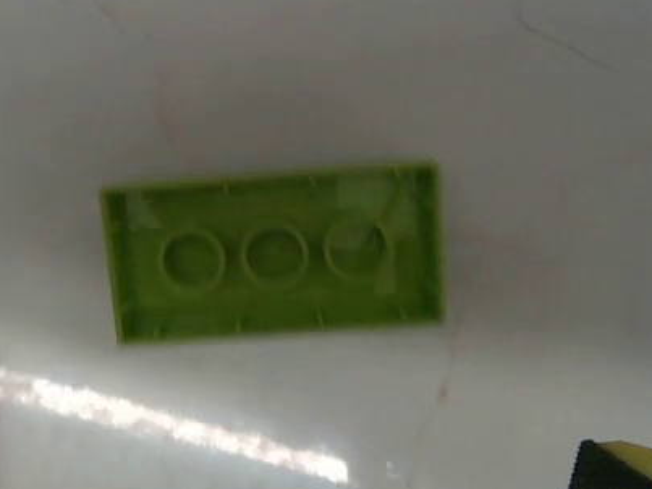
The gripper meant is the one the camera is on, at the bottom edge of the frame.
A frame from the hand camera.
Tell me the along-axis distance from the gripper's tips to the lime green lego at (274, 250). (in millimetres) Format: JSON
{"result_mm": 43}
